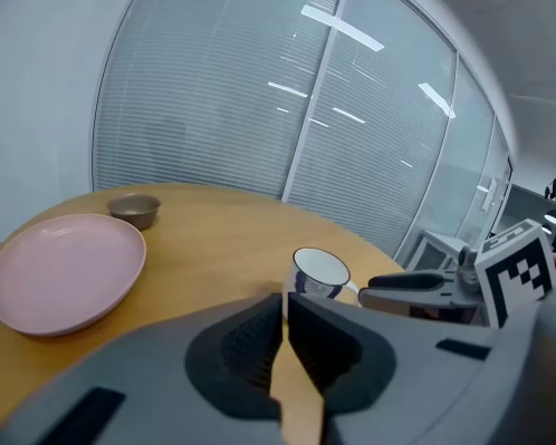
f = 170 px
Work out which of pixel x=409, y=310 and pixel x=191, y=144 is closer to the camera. Of pixel x=409, y=310 and pixel x=191, y=144, the camera is closer to pixel x=409, y=310.
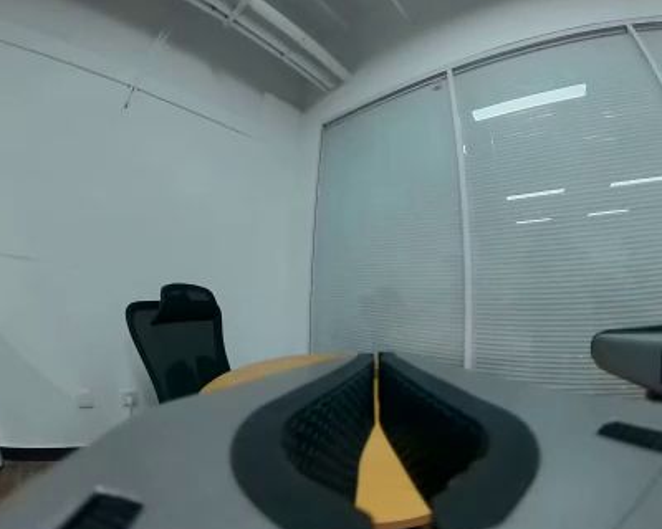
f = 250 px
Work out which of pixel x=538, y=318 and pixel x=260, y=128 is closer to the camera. Of pixel x=538, y=318 and pixel x=260, y=128, the camera is closer to pixel x=538, y=318.
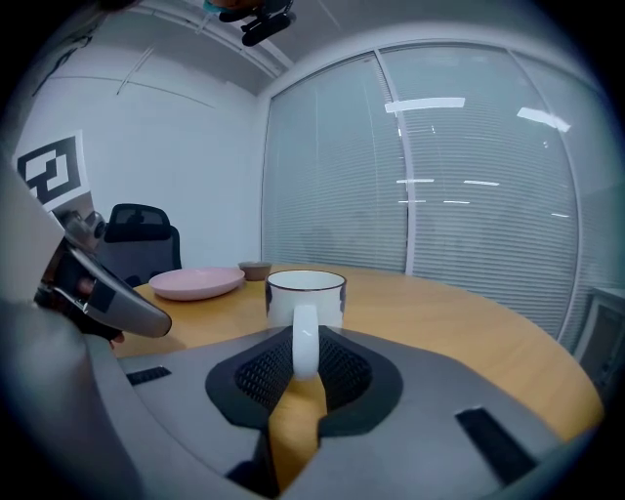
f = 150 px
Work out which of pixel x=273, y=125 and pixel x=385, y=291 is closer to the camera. Of pixel x=273, y=125 and pixel x=385, y=291, the camera is closer to pixel x=385, y=291.
